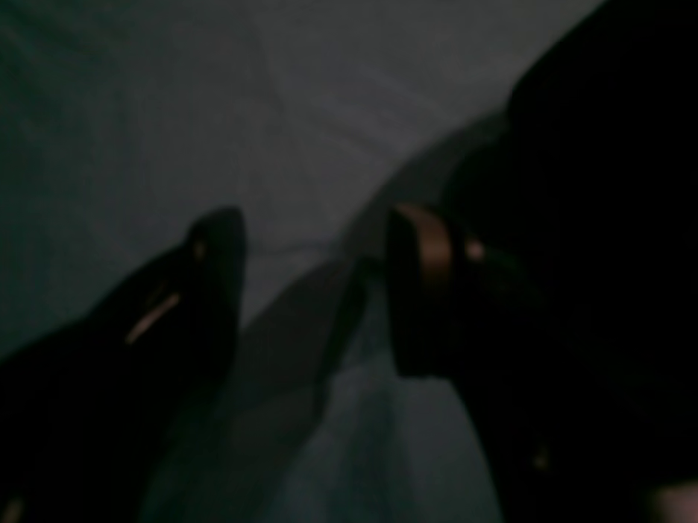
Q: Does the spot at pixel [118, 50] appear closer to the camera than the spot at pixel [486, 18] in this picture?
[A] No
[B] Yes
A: B
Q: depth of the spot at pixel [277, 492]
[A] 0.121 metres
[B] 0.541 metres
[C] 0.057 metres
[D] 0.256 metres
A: A
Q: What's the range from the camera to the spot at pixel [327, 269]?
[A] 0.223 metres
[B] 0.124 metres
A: B
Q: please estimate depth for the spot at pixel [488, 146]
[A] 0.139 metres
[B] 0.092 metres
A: A
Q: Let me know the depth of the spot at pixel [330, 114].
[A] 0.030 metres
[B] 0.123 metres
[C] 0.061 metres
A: B
